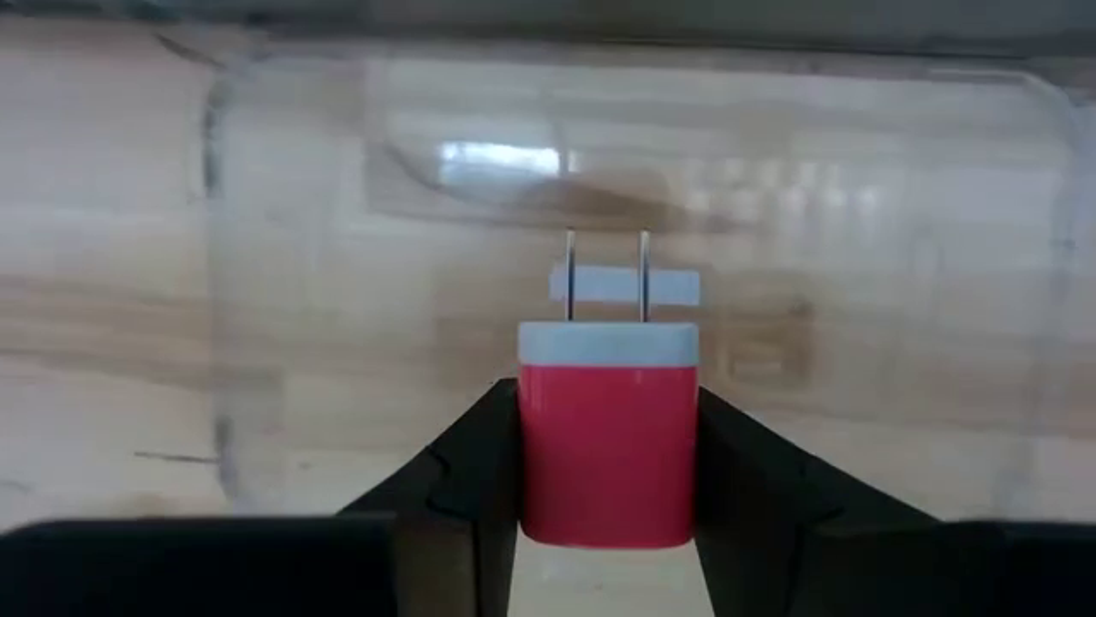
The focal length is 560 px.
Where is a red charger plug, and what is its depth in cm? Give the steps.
Location: (607, 383)
Edges: (519, 389), (696, 389)
Apparent span = 696 - 519 = 177 px
Real span ≈ 2.8 cm
Depth = focal length * real span / apparent span = 560 * 2.8 / 177 = 8.9 cm
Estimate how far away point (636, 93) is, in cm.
14.0
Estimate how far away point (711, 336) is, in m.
0.149
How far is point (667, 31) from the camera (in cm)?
13.4
